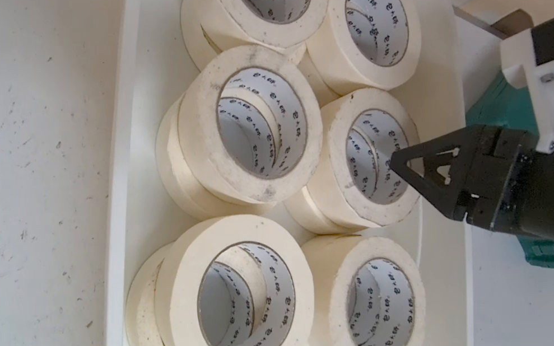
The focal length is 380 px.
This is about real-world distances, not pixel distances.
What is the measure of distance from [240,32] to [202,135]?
0.279 feet

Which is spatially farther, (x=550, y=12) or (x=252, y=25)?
(x=550, y=12)

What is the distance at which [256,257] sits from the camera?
0.963ft

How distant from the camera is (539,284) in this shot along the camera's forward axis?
61.9 cm

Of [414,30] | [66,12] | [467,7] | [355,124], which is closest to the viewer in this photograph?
[66,12]

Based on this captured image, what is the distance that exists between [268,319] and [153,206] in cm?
12.7

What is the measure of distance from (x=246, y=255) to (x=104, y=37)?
204mm

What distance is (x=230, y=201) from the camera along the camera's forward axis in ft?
0.961

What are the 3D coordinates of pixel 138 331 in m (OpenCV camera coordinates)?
(-0.098, 0.105, 0.245)

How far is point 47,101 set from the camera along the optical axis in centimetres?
26.6

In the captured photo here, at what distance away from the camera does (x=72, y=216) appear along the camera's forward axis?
0.264 metres

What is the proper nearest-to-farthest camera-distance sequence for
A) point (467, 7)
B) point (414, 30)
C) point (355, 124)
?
point (355, 124) → point (414, 30) → point (467, 7)

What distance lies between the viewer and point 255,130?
1.086ft

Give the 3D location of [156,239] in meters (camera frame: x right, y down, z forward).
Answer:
(-0.100, 0.052, 0.296)

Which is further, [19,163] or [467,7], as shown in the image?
[467,7]

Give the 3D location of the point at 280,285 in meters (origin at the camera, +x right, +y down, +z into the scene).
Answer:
(0.001, 0.083, 0.292)

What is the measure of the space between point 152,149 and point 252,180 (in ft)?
0.310

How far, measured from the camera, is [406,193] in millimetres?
365

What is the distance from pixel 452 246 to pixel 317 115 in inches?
7.66

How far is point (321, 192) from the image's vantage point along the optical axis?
1.110ft

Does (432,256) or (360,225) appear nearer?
(360,225)

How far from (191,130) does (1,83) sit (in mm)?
145

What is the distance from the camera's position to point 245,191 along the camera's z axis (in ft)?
0.888
